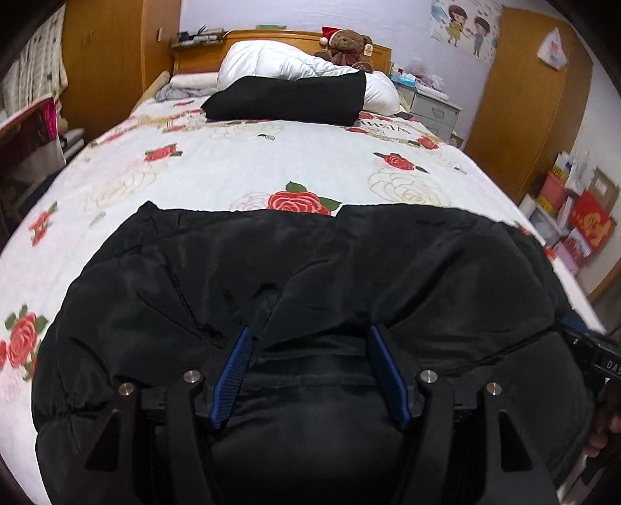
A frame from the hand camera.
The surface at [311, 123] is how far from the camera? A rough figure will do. 66 cm.
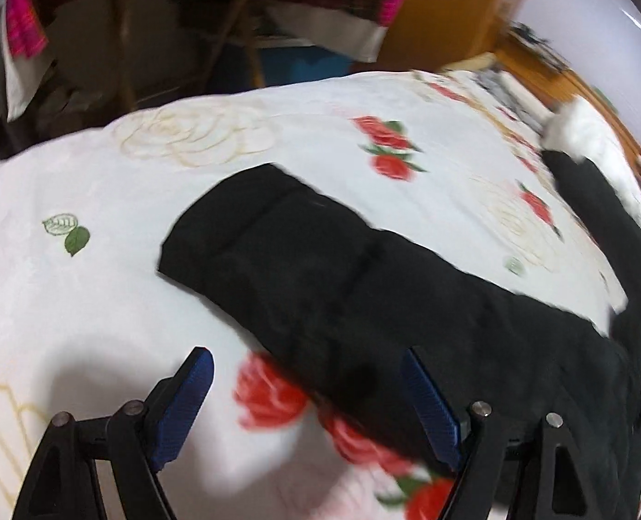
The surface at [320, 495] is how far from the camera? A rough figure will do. 10 cm.
